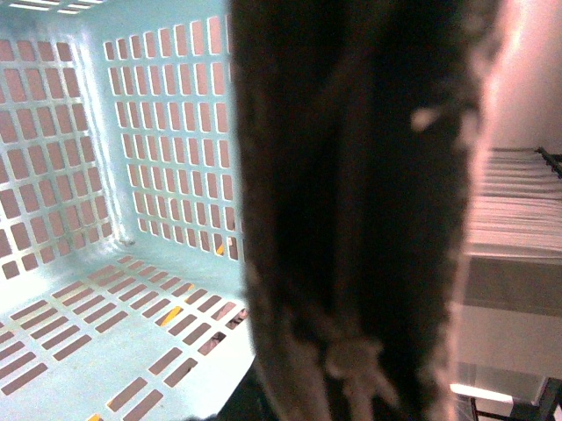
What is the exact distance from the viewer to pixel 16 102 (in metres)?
0.246

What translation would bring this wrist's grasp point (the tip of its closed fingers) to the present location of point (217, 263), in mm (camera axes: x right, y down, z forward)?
(-63, 20, 196)

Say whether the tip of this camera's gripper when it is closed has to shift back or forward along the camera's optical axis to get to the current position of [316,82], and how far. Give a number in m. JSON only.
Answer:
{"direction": "back", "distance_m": 0.044}

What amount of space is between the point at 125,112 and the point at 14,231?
0.406 feet

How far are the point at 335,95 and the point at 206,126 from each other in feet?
0.711

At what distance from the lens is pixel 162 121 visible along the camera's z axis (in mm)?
276

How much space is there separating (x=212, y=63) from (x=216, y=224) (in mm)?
123

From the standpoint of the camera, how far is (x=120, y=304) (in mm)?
270

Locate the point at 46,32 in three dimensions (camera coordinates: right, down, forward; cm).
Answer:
(-16.9, -13.1, 25.0)

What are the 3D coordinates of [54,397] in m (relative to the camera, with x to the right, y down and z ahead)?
(-0.135, 0.109, 0.206)

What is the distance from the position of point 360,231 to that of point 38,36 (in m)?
0.293

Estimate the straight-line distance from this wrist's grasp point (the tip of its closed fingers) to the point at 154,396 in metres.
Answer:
0.158

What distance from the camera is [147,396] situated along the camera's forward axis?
20.6cm

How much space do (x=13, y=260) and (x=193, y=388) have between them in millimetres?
176

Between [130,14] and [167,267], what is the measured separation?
198 millimetres

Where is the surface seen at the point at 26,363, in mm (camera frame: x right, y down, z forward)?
(-166, 97, 227)

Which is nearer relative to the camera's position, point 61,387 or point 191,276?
point 61,387

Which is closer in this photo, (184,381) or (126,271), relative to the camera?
(184,381)

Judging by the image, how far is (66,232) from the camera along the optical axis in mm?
296

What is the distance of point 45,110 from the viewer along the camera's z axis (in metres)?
0.263

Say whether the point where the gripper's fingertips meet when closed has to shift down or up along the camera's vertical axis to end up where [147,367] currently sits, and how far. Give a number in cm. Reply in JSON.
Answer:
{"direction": "down", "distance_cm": 7.6}

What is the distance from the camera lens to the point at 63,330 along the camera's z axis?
0.251m

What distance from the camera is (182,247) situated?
317 millimetres

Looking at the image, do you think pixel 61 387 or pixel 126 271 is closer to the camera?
pixel 61 387

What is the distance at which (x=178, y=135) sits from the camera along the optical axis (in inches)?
10.79
